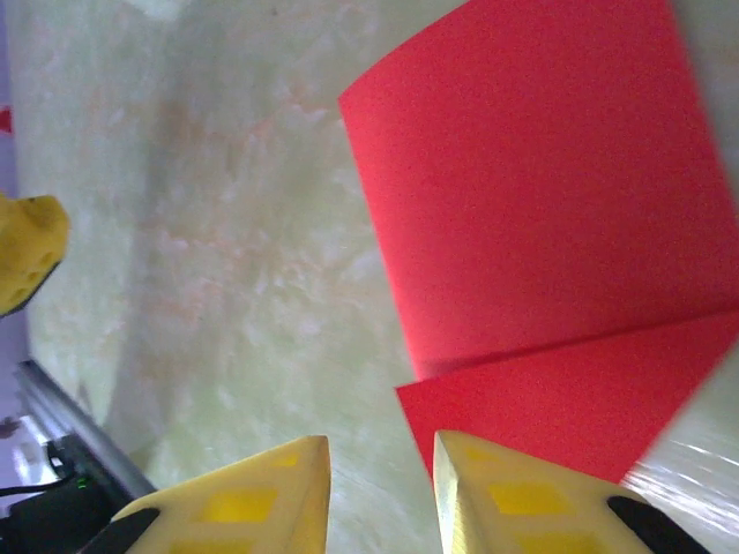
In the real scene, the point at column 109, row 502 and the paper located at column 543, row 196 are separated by 441 mm, point to point.
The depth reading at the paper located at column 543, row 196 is 130 mm.
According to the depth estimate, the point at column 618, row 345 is 118 mm from the camera.
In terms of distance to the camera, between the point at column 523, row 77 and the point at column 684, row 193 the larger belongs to the point at column 523, row 77.
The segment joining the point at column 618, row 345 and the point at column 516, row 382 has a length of 31 mm.
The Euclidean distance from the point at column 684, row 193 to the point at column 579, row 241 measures 27 mm.
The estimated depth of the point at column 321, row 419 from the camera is 205 mm.
